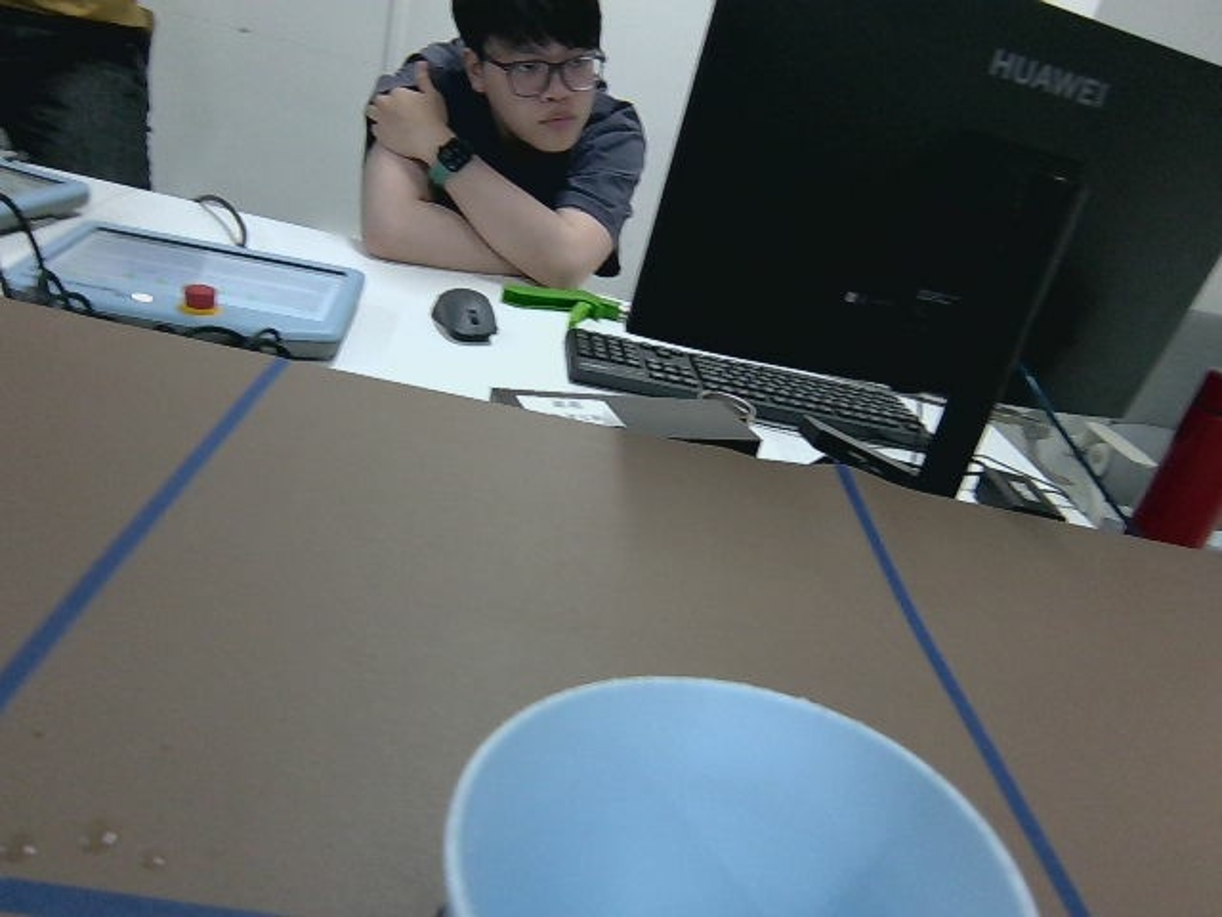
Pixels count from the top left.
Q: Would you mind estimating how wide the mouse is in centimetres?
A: Roughly 6.9 centimeters.
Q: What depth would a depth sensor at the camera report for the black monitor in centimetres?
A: Depth: 70.6 centimeters.
